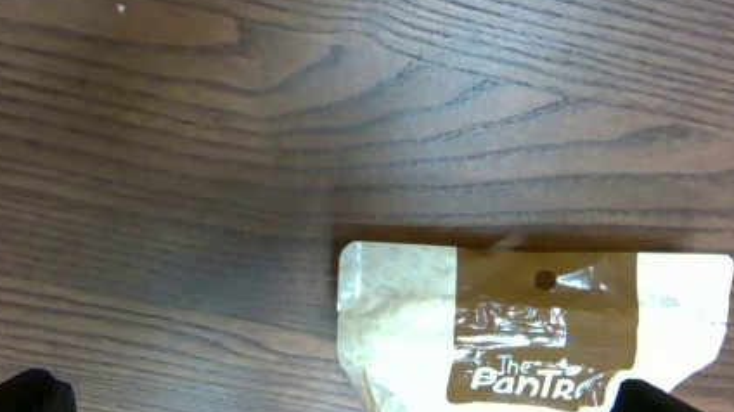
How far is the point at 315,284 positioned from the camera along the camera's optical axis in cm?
24.2

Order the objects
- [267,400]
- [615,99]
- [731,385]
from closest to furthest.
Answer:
[615,99] → [267,400] → [731,385]

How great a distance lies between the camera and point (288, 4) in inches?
8.26

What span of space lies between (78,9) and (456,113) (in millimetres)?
149

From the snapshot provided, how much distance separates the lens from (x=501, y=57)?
0.223 metres

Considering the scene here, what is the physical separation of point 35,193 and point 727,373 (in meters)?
0.322

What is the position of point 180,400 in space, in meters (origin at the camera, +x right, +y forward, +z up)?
(-0.085, 0.251, -0.089)

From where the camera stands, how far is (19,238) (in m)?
0.224

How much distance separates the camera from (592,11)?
0.222m

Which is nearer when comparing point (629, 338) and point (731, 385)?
point (629, 338)

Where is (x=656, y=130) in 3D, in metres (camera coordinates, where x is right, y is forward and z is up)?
(0.119, 0.238, 0.031)

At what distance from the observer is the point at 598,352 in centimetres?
21.8

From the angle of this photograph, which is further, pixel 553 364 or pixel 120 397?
pixel 120 397

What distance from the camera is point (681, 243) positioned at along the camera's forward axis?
0.830ft

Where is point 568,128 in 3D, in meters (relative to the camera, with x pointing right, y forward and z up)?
(0.082, 0.234, 0.031)

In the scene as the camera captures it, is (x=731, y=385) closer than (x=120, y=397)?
No

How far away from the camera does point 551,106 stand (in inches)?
9.08

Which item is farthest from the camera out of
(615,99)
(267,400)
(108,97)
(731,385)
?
(731,385)

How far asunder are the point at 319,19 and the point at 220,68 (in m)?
0.042

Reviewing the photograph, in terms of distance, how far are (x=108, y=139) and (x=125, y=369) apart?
10.3 centimetres

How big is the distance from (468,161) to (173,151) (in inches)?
4.69

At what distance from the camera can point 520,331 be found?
0.705 ft

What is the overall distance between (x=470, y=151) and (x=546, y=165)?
0.033 meters
